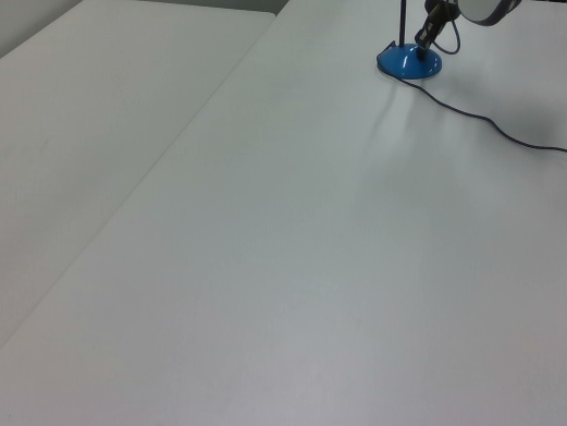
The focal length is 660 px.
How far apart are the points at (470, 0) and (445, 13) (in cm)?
18.1
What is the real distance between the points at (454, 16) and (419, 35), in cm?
7.6
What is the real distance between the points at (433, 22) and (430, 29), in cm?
2.0
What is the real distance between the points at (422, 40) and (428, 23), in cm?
3.6
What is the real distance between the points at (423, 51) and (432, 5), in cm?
14.2
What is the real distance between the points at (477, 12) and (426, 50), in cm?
30.5
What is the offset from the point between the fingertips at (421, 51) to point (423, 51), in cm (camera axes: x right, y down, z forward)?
0.0, 0.3, -1.8
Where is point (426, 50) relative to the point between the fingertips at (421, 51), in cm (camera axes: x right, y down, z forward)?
0.5, 0.1, -1.8
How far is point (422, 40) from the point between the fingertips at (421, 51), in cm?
10.5
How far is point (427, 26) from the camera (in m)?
1.344
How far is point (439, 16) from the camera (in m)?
1.314
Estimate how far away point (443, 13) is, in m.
1.304
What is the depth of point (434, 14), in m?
1.315
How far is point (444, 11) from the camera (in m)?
1.299
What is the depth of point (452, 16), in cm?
131.1
